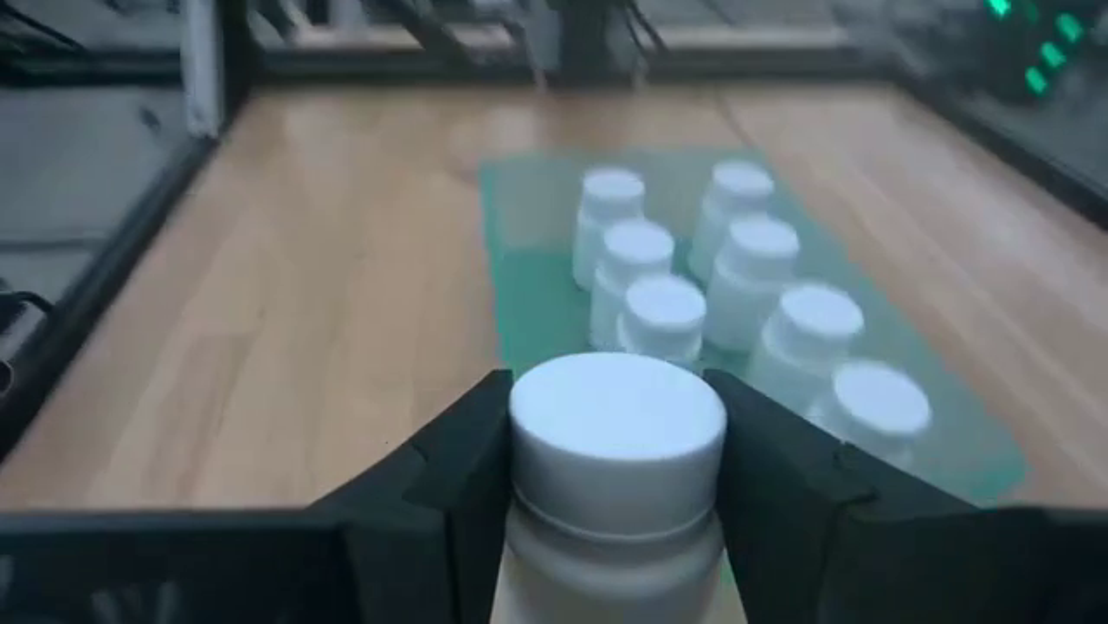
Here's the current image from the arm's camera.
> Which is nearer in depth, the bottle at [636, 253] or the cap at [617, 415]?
the cap
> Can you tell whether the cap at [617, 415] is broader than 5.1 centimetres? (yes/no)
no
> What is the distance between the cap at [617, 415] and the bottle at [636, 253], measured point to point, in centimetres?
19.9 centimetres
